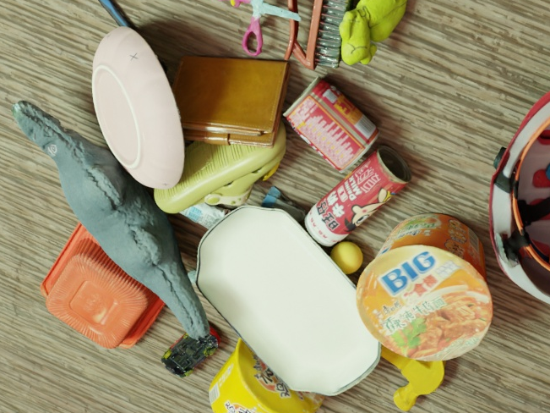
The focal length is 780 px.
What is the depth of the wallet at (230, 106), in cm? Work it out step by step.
Edge pixels: (172, 87), (287, 87)
Physical size ≈ 13.0 cm
Size in pixels = 287 − 172 = 115 px
Distance = focal length × physical size / size in pixels = 780 × 13.0 / 115 = 88.2 cm
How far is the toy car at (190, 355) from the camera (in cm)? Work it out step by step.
Edge pixels: (168, 370), (214, 329)
Physical size ≈ 8.8 cm
Size in pixels = √((214 − 168)² + (370 − 329)²) = 62 px
Distance = focal length × physical size / size in pixels = 780 × 8.8 / 62 = 110.7 cm
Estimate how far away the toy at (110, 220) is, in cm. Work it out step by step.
Edge pixels: (13, 104), (209, 335)
Physical size ≈ 37.7 cm
Size in pixels = √((209 − 13)² + (335 − 104)²) = 303 px
Distance = focal length × physical size / size in pixels = 780 × 37.7 / 303 = 97.0 cm
